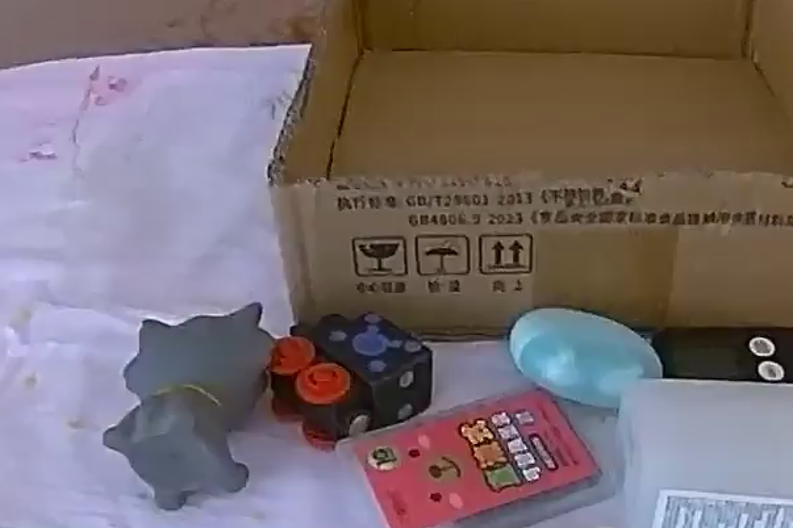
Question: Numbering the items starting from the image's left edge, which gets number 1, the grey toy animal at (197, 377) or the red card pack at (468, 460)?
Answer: the grey toy animal

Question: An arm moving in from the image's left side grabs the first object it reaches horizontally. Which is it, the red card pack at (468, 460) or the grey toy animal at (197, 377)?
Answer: the grey toy animal

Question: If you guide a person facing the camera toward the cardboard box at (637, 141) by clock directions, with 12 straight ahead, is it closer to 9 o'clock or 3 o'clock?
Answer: 9 o'clock

